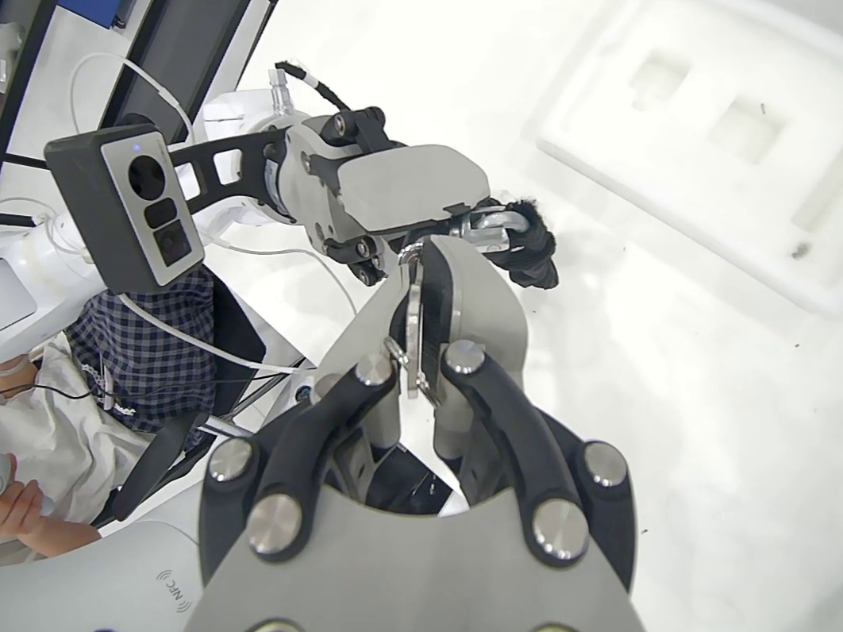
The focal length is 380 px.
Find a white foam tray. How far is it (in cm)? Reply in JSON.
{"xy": [737, 131], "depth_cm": 33.0}
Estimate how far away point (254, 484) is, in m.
0.067
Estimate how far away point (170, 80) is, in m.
0.983
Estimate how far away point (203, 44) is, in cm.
92.7
